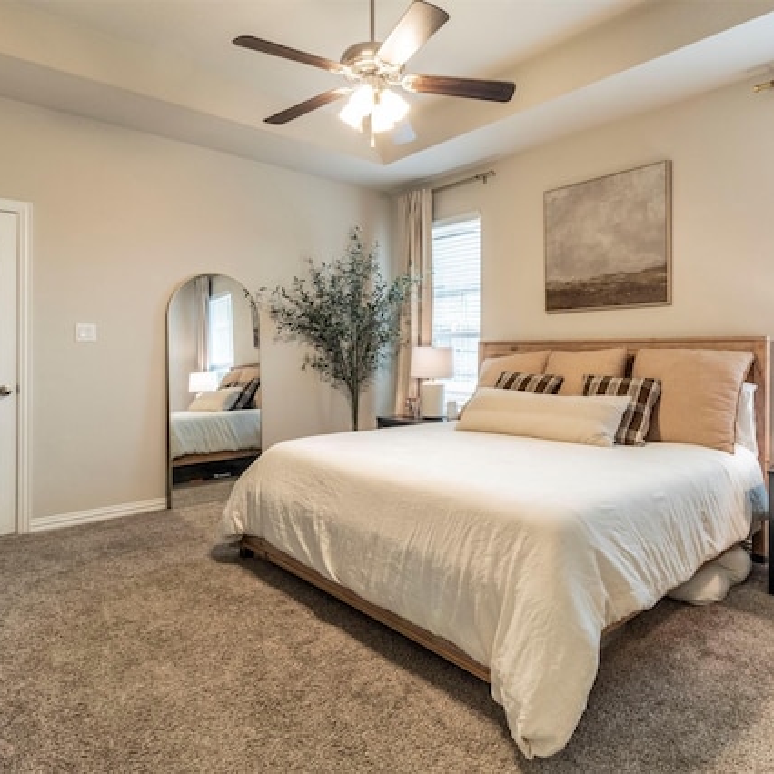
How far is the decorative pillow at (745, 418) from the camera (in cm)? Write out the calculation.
Edge pixels: (745, 381), (747, 449)
Real span ≈ 35.0 cm
Span in pixels = √((747 − 745)² + (449 − 381)²) = 68 px
Focal length ≈ 560 px
Depth = focal length × real span ÷ span in pixels = 560 × 35.0 ÷ 68 = 288.2 cm
